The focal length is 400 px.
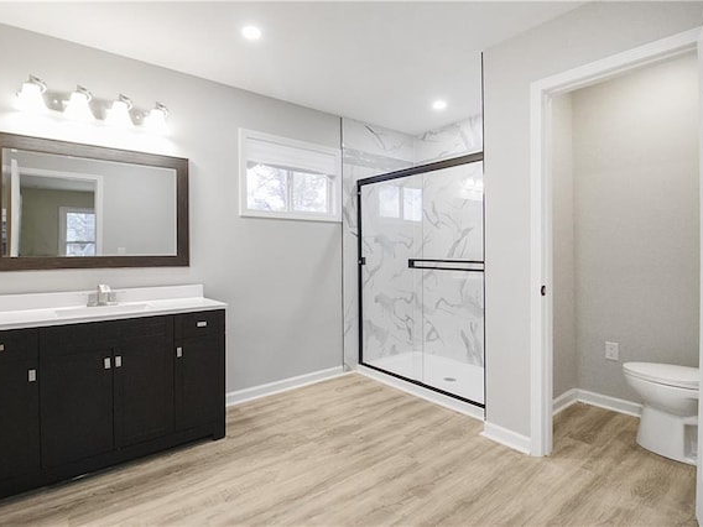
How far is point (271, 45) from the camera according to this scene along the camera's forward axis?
97.7 inches

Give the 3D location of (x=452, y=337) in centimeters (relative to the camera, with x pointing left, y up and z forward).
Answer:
(-93, -68, 375)

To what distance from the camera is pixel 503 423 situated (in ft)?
8.25

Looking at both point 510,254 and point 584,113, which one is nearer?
point 510,254

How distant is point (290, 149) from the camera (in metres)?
3.45

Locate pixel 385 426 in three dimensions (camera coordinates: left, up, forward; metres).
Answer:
(-0.23, -1.11, 2.73)

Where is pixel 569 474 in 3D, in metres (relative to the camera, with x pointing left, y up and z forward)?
(-1.15, -1.11, 2.13)

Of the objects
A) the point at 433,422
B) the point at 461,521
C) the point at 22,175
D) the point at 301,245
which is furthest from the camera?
the point at 301,245

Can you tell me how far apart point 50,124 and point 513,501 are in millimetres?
3255

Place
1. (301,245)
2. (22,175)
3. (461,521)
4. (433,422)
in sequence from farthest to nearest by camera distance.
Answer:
(301,245) > (433,422) > (22,175) > (461,521)

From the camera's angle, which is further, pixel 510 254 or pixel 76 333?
pixel 510 254

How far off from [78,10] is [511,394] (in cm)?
327

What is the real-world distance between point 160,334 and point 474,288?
2498 millimetres

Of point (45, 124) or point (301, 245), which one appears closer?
point (45, 124)

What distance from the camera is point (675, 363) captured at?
2.73m

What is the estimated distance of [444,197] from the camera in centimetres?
345

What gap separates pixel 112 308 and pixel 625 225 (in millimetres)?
3465

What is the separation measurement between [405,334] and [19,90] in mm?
3331

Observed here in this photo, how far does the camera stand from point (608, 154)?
3004mm

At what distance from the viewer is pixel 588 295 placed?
3.14m

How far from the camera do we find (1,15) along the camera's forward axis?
215 centimetres

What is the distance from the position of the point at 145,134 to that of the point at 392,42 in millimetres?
1744

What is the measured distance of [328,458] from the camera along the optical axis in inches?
90.6
